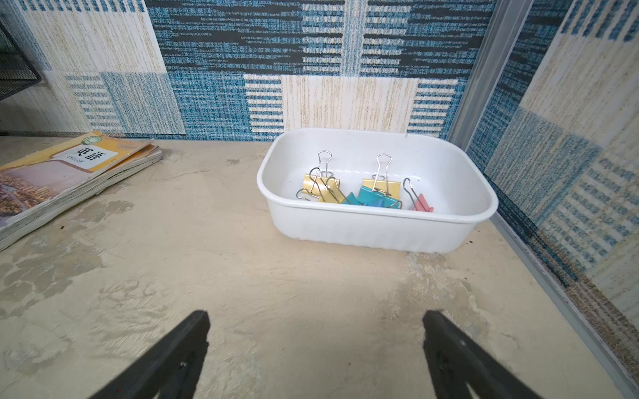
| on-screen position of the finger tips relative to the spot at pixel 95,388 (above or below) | above |
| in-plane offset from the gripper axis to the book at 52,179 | left 37.7cm, down 3.2cm |
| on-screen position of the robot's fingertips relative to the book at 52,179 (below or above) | below |
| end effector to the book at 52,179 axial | 22.9cm |
